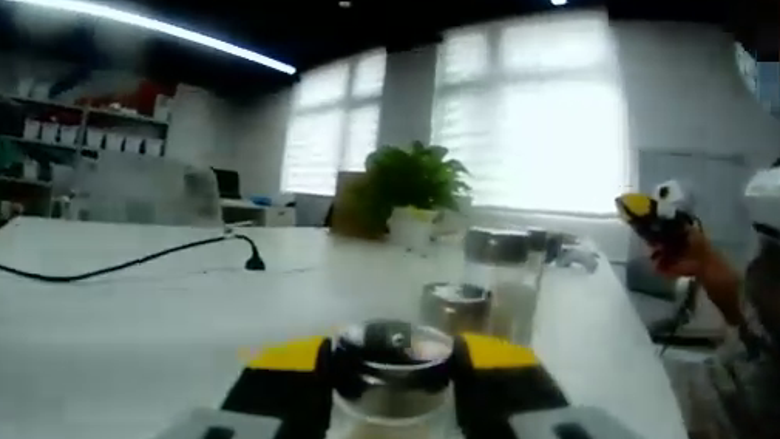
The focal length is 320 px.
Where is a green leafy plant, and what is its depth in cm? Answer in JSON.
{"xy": [419, 176], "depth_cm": 110.3}
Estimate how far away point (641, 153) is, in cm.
160.8
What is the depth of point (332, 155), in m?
3.847
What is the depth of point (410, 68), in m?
3.250
